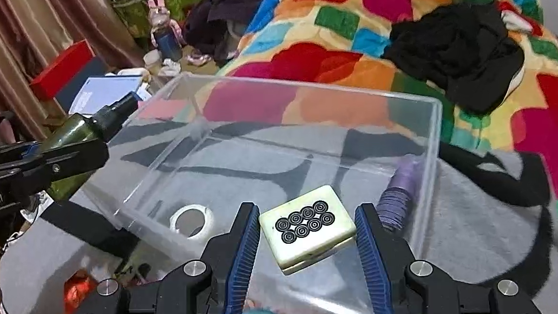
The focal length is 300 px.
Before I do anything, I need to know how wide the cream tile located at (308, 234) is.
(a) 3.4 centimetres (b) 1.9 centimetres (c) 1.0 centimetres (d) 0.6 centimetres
a
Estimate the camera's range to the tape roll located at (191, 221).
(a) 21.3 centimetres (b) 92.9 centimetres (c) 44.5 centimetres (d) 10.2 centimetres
a
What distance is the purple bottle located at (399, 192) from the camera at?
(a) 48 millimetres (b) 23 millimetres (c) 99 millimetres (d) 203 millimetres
d
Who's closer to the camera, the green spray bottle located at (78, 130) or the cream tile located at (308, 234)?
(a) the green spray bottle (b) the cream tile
b
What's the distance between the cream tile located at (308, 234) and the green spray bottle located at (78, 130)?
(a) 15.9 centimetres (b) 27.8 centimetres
a
